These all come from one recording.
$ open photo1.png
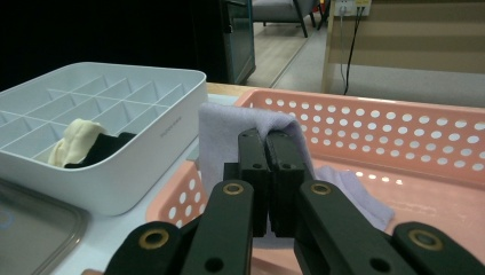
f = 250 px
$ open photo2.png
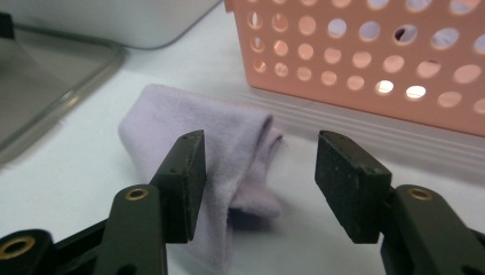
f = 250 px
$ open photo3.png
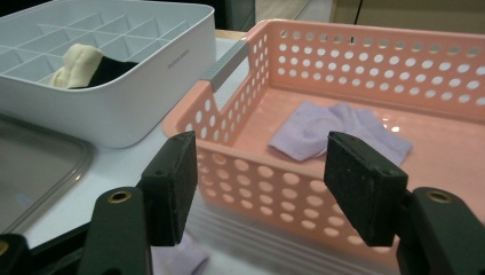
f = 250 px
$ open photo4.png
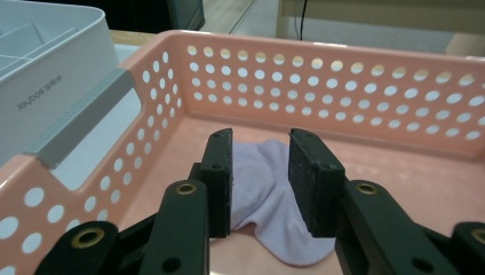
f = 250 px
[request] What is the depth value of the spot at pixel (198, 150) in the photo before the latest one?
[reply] 15.5cm
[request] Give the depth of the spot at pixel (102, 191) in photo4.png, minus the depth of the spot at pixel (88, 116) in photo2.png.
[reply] -3.4cm
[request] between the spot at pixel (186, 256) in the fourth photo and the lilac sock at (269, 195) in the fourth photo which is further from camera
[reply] the lilac sock at (269, 195) in the fourth photo
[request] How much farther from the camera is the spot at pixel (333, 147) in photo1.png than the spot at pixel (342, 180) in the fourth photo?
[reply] 23.2cm
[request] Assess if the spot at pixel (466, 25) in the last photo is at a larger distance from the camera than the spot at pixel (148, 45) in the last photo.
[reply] yes
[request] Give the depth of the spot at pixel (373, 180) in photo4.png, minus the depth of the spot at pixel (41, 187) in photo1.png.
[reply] -8.4cm
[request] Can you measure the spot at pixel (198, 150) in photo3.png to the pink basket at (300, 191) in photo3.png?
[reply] 6.6cm
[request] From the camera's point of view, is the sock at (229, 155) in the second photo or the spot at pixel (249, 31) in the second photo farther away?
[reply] the spot at pixel (249, 31) in the second photo
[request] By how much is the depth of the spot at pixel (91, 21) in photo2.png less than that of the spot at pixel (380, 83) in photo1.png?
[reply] 168.6cm
